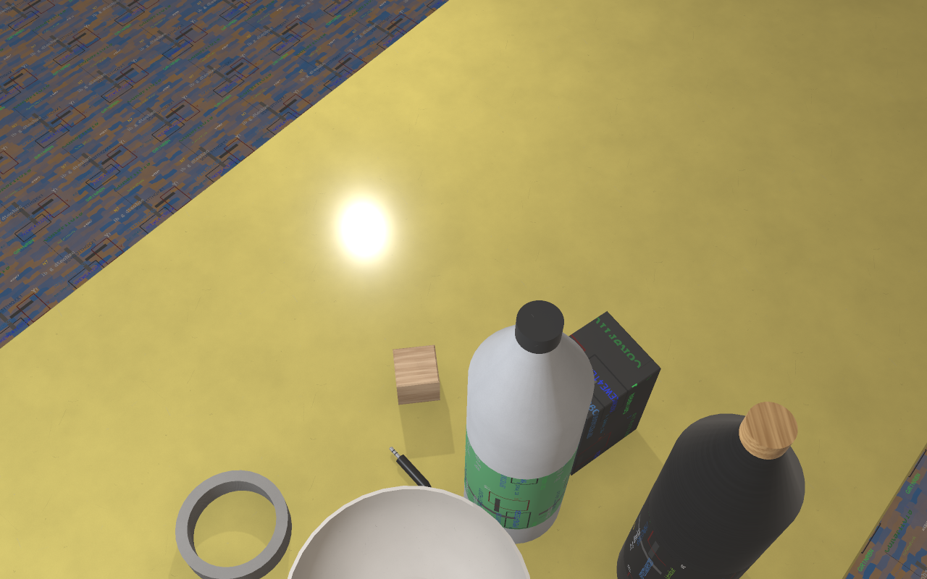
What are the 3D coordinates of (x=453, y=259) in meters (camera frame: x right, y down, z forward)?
(-0.010, -0.032, 0.981)

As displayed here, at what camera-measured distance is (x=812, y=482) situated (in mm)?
852

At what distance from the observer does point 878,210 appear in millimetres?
1023

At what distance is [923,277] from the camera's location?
97.6 centimetres

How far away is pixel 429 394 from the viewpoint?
0.877m

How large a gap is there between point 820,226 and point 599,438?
387 millimetres

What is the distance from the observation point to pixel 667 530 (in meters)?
0.640

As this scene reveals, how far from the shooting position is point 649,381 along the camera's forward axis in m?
0.782

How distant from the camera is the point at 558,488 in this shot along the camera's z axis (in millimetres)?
735

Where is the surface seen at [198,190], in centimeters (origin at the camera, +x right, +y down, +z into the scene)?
(-63.4, -23.7, 222.9)

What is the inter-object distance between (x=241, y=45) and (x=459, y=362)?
184.0 cm

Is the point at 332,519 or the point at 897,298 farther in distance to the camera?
the point at 897,298

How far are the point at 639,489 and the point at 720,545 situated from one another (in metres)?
0.247

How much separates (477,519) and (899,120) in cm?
71.1

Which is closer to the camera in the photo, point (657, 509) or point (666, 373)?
point (657, 509)

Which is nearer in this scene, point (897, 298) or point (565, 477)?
point (565, 477)

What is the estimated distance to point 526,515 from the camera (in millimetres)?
757
